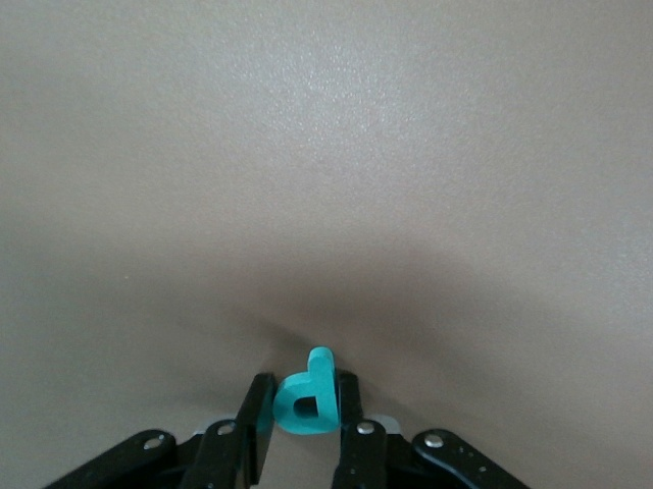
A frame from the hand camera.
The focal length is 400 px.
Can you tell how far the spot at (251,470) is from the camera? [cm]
12.5 centimeters.
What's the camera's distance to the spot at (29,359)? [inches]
6.3 inches.
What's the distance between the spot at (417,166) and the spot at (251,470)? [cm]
11.7 centimeters.
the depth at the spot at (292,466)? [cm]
16.1 centimeters.
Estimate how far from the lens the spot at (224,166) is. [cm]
14.6 centimeters.
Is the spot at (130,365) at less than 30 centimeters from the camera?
Yes.
